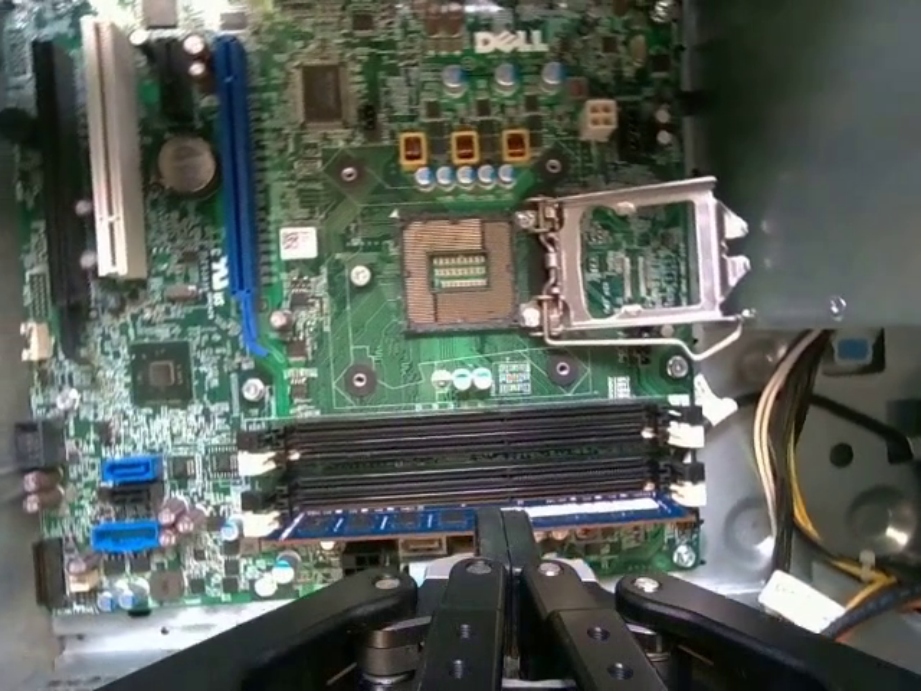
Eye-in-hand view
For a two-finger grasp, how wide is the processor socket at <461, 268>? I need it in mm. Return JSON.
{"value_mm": 39}
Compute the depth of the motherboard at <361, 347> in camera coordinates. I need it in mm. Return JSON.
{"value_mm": 210}
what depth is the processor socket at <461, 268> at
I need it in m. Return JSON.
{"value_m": 0.209}
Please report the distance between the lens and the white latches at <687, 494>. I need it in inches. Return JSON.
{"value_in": 7.8}
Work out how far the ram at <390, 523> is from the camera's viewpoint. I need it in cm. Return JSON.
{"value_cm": 19.4}
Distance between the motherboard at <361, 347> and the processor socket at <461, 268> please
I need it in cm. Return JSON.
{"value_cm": 4.7}
